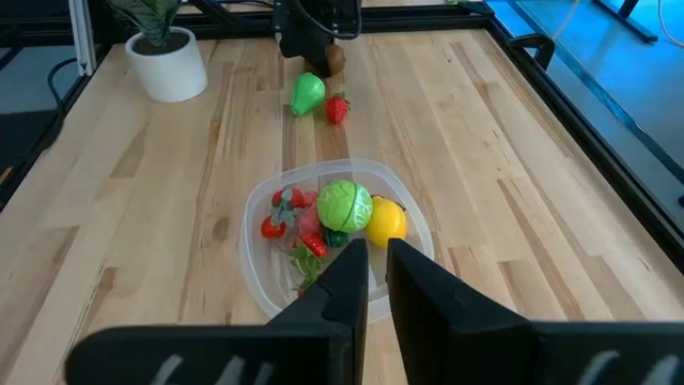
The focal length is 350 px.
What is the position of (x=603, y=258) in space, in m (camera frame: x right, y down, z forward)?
(0.280, 0.069, 0.373)

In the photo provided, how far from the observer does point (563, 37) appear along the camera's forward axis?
302.0cm

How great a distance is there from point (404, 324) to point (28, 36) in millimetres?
934

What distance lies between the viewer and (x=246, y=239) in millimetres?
370

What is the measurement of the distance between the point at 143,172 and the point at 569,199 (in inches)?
21.48

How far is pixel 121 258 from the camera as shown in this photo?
368 millimetres

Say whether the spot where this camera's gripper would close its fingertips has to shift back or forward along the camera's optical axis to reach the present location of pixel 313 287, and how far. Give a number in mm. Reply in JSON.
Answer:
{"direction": "back", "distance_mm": 37}

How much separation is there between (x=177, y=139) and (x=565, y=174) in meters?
0.54

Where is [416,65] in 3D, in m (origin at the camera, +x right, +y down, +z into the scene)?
(0.130, -0.237, 0.635)

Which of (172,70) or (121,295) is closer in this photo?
(121,295)

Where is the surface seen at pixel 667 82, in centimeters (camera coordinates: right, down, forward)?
(241.4, -83.8, 257.4)

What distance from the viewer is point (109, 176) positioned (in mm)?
448

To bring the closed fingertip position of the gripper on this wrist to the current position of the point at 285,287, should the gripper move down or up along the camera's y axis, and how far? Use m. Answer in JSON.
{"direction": "down", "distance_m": 0.074}

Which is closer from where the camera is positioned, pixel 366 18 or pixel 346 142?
pixel 346 142

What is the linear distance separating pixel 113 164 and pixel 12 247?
5.60 inches

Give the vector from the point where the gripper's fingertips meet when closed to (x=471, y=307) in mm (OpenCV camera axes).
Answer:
(13, 2, -46)

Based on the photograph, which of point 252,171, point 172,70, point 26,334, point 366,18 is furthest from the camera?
point 366,18

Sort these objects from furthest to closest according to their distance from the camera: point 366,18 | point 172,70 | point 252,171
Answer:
point 366,18 > point 172,70 > point 252,171

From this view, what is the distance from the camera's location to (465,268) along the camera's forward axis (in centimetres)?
36.3

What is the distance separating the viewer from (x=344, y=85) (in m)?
0.59

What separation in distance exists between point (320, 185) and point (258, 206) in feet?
0.26

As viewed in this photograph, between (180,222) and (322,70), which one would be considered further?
(322,70)

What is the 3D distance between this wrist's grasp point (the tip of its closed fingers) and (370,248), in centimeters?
26.2

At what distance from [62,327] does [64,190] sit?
193 mm

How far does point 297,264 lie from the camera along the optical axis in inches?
13.84

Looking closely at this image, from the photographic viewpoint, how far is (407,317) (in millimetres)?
82

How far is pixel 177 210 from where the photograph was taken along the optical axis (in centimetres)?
41.3
